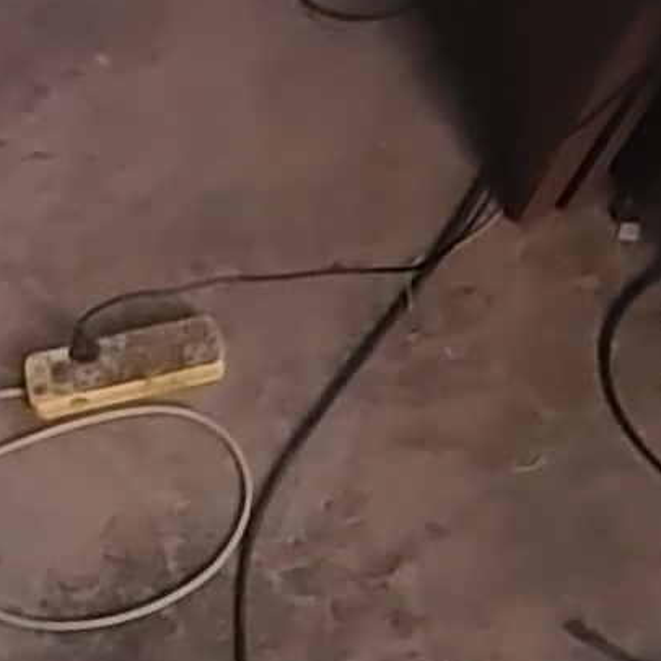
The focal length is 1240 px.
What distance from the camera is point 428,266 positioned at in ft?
5.014

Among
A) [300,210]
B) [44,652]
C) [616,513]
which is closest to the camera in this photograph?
[44,652]

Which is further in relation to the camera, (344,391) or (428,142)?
(428,142)

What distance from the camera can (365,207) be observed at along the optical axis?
1.666 meters

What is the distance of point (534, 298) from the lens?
1.518 metres

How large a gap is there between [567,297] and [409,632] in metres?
0.476

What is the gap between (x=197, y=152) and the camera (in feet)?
5.578

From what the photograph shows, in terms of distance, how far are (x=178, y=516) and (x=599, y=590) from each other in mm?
466

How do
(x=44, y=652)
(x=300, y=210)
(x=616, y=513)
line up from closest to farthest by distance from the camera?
(x=44, y=652) < (x=616, y=513) < (x=300, y=210)

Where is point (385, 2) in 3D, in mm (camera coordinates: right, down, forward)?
(79, -472, 1854)

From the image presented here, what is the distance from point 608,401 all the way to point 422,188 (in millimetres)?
404

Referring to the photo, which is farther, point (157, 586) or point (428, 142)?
point (428, 142)

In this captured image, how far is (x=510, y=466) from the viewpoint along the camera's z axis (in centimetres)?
139.6

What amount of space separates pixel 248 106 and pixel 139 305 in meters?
0.441

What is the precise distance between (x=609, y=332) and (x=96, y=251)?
0.647 meters

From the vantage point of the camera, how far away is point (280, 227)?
164.8 cm

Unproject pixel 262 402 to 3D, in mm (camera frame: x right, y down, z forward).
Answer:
(-77, 83, 1423)

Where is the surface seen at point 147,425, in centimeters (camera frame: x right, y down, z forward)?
(-20.8, 10.8, 141.1)

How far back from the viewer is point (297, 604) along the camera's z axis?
51.02 inches

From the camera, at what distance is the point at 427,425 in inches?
56.00

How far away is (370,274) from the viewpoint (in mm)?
1475

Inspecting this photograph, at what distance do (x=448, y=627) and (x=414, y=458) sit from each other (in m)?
0.205
